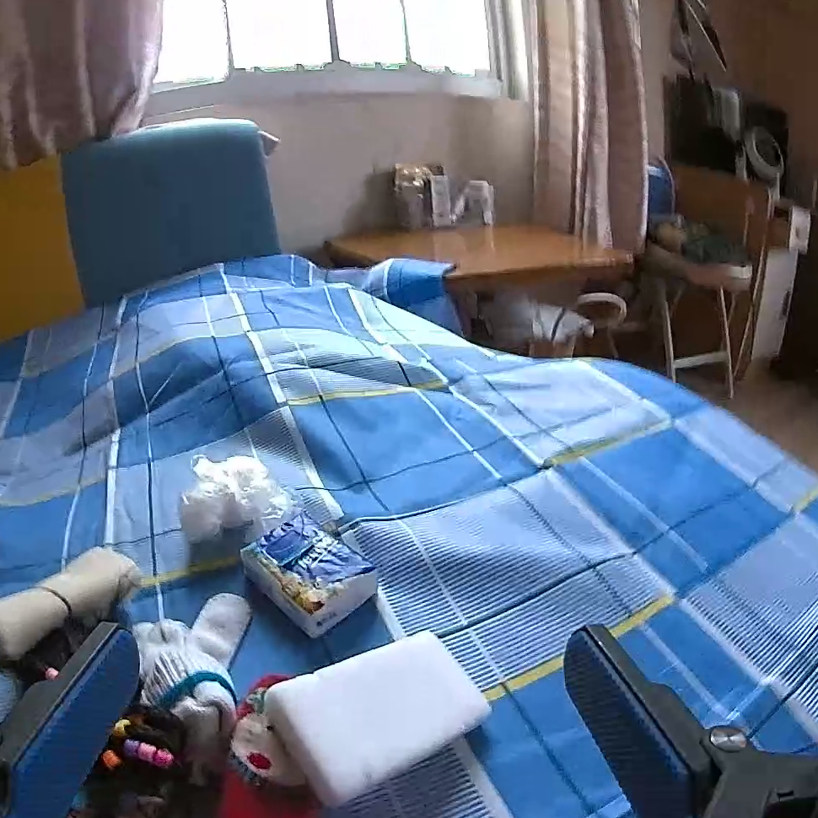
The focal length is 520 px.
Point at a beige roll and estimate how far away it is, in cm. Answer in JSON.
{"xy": [58, 601], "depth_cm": 24.4}
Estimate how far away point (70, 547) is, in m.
0.359
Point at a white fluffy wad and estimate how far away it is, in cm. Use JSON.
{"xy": [231, 495], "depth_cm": 34.4}
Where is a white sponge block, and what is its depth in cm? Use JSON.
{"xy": [379, 713], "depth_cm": 20.3}
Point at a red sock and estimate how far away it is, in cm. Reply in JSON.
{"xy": [268, 810], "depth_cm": 17.8}
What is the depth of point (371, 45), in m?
1.039
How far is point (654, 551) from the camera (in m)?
0.308
